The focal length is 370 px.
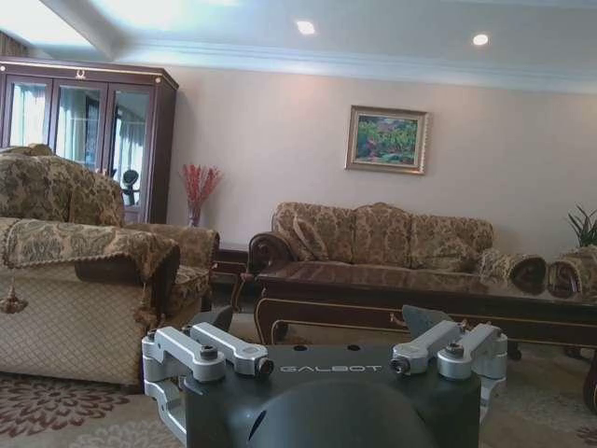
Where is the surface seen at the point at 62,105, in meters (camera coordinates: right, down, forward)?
(-2.266, -1.188, 3.460)

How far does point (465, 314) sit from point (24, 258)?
180.6cm

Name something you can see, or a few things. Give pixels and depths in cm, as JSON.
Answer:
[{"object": "table", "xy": [419, 290], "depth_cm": 164.0}]

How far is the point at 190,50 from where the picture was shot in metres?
3.784

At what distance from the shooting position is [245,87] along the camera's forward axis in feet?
12.438

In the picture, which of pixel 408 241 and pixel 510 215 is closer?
pixel 408 241

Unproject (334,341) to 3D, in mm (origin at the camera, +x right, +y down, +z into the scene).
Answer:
(224, 754, 2496)

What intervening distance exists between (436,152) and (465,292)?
8.056 feet

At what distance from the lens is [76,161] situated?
3417mm

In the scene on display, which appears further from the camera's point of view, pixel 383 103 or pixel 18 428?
pixel 383 103

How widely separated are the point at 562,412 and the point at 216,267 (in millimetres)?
2320

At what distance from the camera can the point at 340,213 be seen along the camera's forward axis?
137.89 inches

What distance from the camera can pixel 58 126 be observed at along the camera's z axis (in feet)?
11.279

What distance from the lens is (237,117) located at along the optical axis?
379.3 centimetres

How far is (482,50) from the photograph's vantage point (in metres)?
3.485

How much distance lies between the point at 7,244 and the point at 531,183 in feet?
13.814

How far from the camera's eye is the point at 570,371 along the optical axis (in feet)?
7.206
